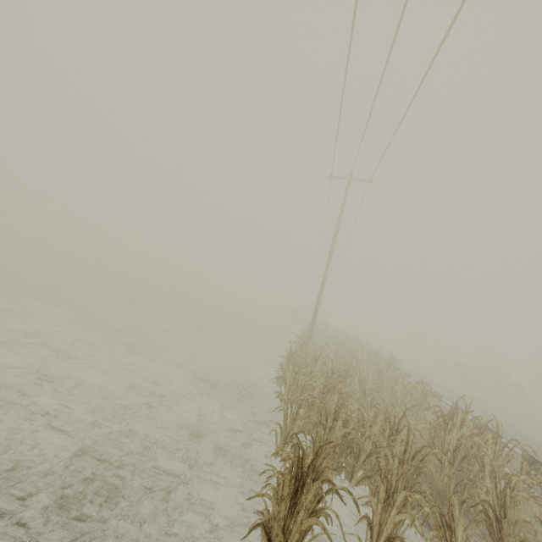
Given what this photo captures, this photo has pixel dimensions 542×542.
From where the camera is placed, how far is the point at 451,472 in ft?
18.5

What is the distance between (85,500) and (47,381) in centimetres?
334

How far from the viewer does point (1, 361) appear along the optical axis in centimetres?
594

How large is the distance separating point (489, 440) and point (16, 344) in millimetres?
11121

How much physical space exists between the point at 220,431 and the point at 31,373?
4.29 metres

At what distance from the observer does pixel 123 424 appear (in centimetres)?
520

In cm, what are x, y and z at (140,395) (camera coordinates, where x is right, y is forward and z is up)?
(-310, 641, -296)

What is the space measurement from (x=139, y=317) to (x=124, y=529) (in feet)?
37.8

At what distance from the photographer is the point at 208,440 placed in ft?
18.3

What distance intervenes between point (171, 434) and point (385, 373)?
10252 millimetres

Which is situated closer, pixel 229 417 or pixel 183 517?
pixel 183 517

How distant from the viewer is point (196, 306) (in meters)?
24.1

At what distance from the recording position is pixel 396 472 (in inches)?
173

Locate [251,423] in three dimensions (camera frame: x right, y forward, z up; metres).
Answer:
(-0.50, 6.84, -3.86)

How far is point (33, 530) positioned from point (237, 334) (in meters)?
14.7

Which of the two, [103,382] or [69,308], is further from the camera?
[69,308]

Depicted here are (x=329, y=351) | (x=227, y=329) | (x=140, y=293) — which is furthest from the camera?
(x=140, y=293)

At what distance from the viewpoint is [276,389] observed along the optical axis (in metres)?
10.0

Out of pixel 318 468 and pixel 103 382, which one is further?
pixel 103 382

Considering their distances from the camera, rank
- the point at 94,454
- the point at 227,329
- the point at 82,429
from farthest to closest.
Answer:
the point at 227,329 > the point at 82,429 > the point at 94,454

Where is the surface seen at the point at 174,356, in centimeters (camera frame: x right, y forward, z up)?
(-346, 975, -309)

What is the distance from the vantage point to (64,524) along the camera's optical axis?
3.13 m

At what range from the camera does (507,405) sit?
25281 mm
